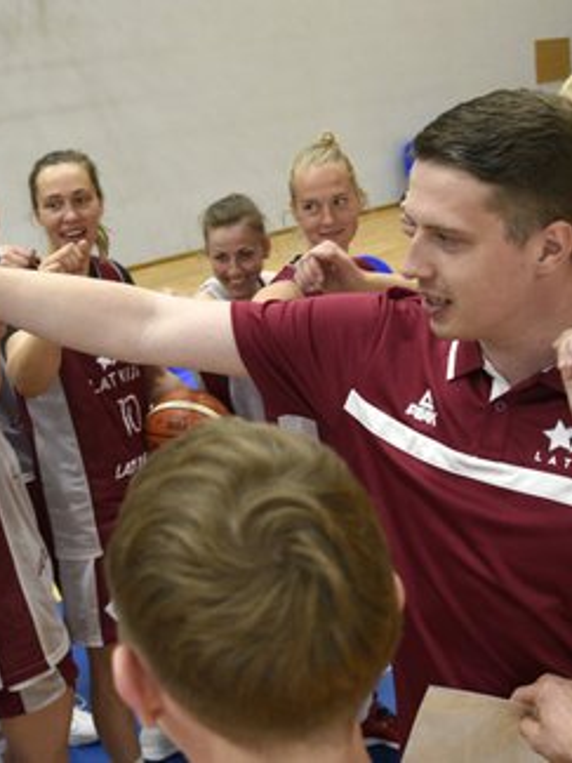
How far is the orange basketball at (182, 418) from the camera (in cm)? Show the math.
Endpoints: (146, 443), (225, 406)
Physical span ≈ 27.1 cm
Span in the image = √((225 - 146)² + (443 - 406)²) = 87 px
Focal length ≈ 990 px
Distance = focal length · physical span / span in the image = 990 · 27.1 / 87 = 308.4 cm
